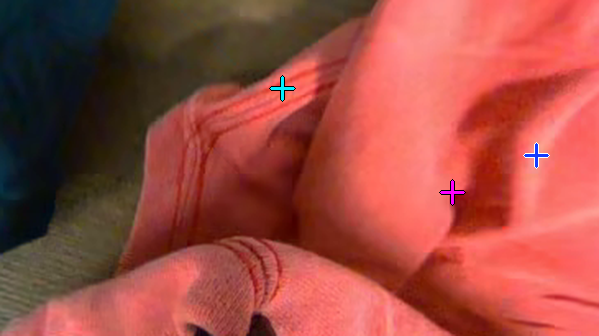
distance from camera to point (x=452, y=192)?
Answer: 0.194 m
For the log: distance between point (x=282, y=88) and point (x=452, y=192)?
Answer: 0.070 m
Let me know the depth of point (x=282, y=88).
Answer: 0.183 m
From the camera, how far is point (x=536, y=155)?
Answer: 0.195 m
